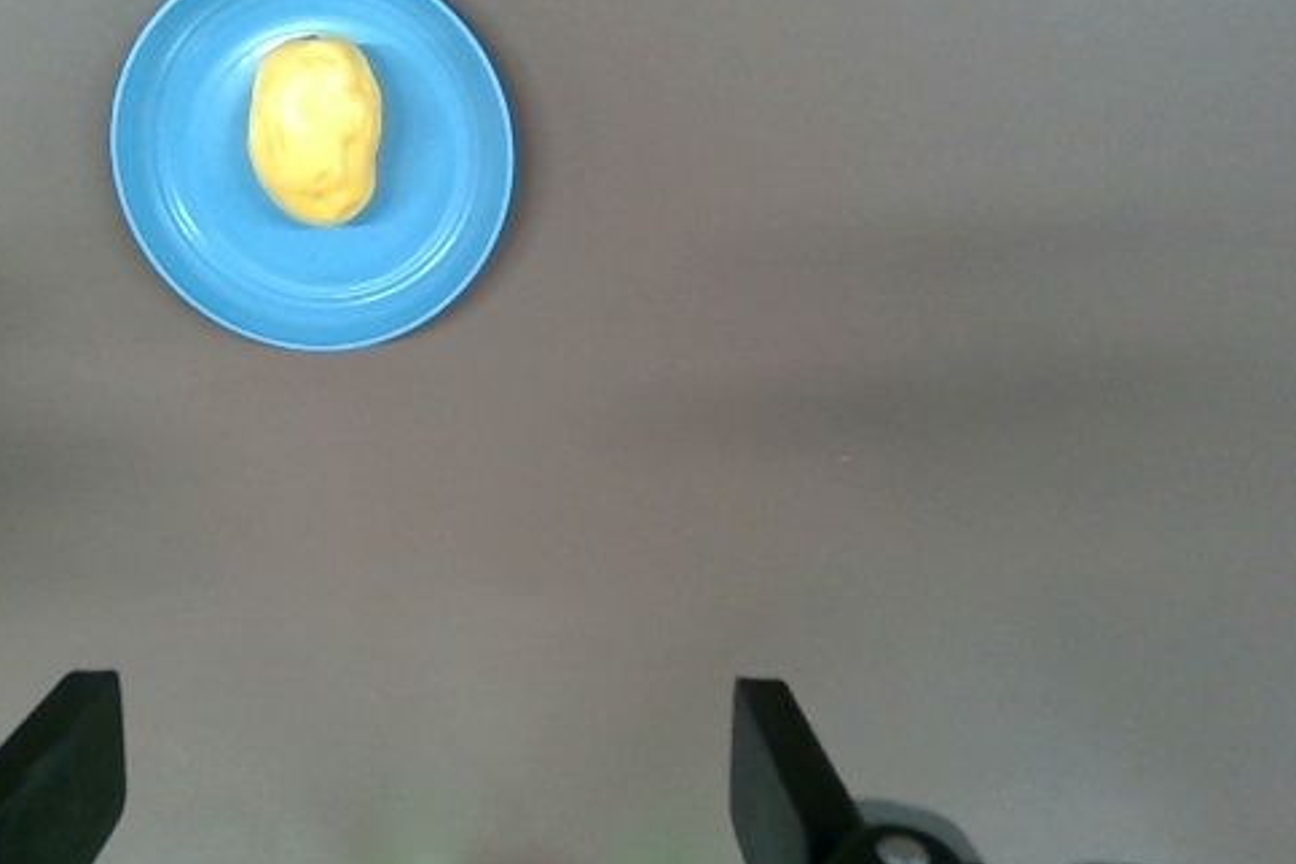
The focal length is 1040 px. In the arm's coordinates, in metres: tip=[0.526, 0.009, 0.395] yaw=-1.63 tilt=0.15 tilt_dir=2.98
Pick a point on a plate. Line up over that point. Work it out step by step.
Plate: pixel (275, 277)
Spot straight below the gripper: (487, 242)
Offset right in the picture ≈ -0.112 m
Offset up in the picture ≈ -0.021 m
Picture right, in the arm's axes = (cos(yaw), sin(yaw)) = (cos(-1.63), sin(-1.63)) = (-0.059, -0.998)
Picture up, in the arm's axes = (-sin(yaw), cos(yaw)) = (0.998, -0.059)
Move = offset right × picture right + offset up × picture up = -0.112 × (-0.059, -0.998) + (-0.021) × (0.998, -0.059) = (-0.014, 0.113) m
Goal = tip + move = (0.526, 0.009) + (-0.014, 0.113) = (0.512, 0.122) m
Length of the move = √((-0.014)² + 0.113²) = 0.114 m
Already lined up (within 0.02 m)? 0.114 ≥ 0.02, so no
